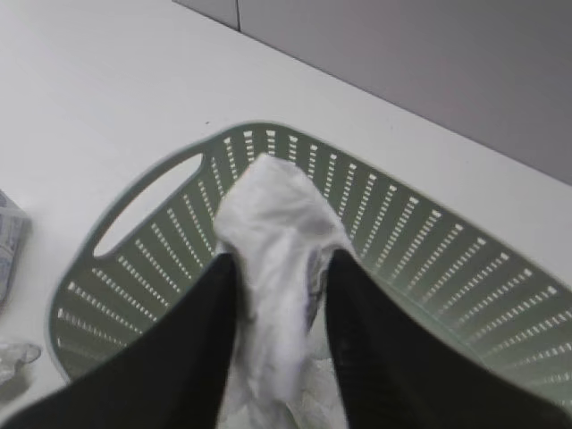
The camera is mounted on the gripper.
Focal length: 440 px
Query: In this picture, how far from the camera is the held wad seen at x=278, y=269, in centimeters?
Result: 11.8 centimeters.
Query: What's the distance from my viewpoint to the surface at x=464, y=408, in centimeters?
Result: 5.7 centimeters.
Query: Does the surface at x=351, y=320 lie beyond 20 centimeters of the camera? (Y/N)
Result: N.
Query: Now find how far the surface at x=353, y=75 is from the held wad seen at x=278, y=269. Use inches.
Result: 10.1 inches.
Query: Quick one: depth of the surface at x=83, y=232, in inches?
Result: 11.0 inches.
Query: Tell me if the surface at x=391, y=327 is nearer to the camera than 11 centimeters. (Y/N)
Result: Y.
